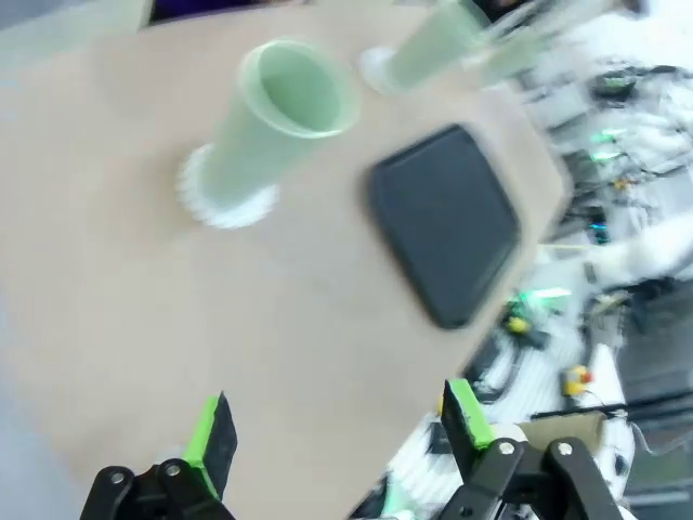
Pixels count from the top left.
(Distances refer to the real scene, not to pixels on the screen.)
what is distance between the point at 344,95 and the point at 417,443
=> roughly 57.6 cm
i need the depth for the point at 344,95
=> Roughly 28.1 cm from the viewpoint.
the depth at the point at 519,493?
=> The camera is 9.2 cm from the point at 519,493.
Along the viewing direction, how far away is the point at 230,276?
=> Depth: 37.2 cm.
Looking at this photo, is the point at 417,443 farther from the camera than the point at 169,111? Write 1 for yes and 0 for no.
=> 1
